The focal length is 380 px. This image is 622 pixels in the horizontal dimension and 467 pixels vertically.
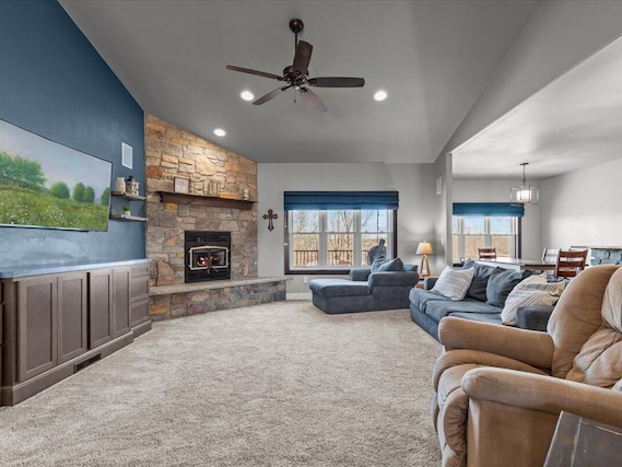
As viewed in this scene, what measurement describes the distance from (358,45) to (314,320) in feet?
11.2

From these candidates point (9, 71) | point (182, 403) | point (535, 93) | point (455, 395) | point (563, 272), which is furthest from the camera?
point (563, 272)

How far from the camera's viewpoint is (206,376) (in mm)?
3022

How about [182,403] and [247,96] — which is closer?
[182,403]

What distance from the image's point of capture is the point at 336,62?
441 centimetres

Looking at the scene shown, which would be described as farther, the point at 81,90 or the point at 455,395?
the point at 81,90

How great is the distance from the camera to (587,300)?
1786 mm

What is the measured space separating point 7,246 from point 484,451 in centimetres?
353

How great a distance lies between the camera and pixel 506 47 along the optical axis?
4092 mm

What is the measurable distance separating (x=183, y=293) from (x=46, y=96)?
2.92 m

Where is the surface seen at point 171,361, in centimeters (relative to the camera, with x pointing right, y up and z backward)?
(-126, -116, -345)

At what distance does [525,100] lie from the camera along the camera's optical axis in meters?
3.88

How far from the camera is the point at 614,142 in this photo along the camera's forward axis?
541 centimetres

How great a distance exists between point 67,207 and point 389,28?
3.65 metres

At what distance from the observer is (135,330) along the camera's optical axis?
4.27 metres

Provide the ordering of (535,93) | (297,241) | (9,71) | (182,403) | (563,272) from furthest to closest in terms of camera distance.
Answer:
(297,241) → (563,272) → (535,93) → (9,71) → (182,403)

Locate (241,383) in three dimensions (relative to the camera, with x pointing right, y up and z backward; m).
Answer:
(-0.53, -1.13, -2.87)

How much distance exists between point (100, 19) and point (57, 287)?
9.01 feet

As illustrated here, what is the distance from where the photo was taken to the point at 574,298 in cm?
184

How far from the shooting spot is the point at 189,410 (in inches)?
95.1

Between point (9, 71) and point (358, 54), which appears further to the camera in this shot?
point (358, 54)

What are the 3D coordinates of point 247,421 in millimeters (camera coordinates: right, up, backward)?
(-376, -1120, -2256)

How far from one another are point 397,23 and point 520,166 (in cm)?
451
